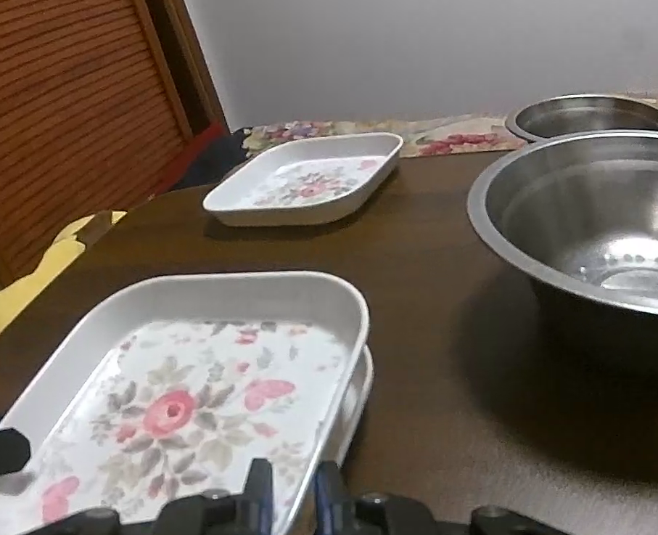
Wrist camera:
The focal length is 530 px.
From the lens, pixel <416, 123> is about 1450 millimetres away.
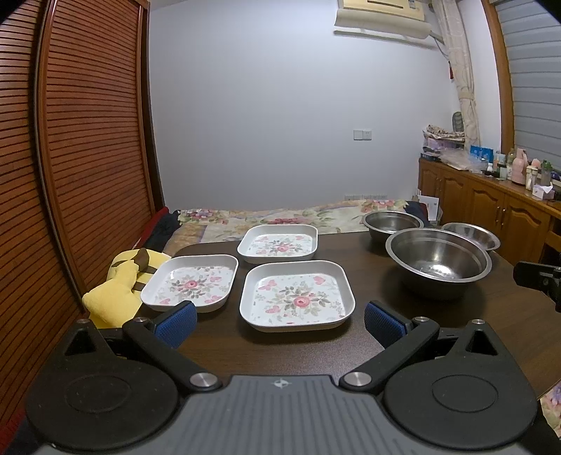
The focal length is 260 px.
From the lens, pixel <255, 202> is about 2319 millimetres away.
